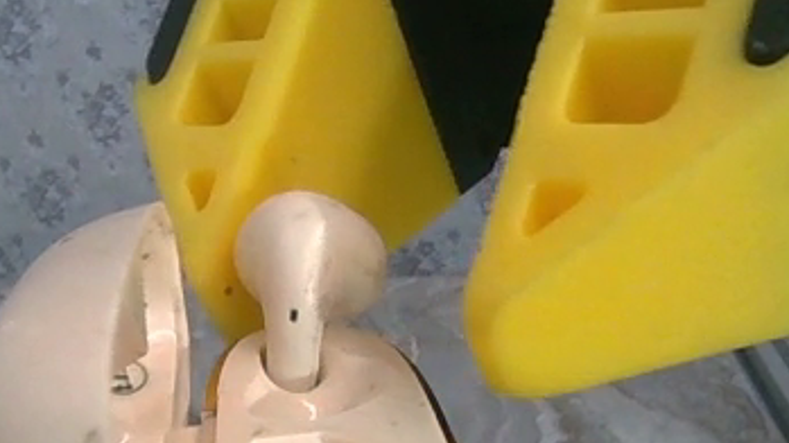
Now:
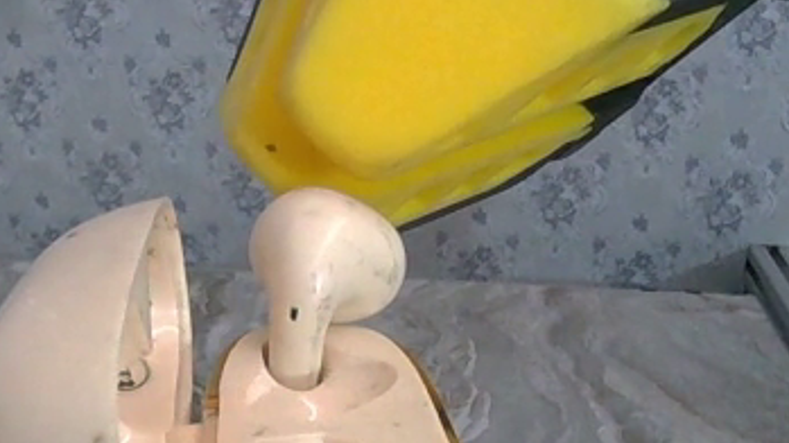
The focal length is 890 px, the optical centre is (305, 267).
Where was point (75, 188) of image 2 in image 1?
[15, 205]
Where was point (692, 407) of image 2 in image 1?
[628, 390]
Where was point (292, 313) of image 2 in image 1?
moved
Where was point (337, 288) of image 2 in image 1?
moved
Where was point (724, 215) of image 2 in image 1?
hidden
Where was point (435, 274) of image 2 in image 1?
hidden
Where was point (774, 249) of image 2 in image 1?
hidden
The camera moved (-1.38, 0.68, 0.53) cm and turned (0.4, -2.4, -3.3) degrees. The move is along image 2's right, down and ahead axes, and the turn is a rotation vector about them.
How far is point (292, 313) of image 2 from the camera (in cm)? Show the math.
Same point in image 1: it moved, so can't triangulate
Depth ~ 8.4 cm
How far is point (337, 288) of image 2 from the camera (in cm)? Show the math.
Same point in image 1: it moved, so can't triangulate
Depth ~ 8.5 cm
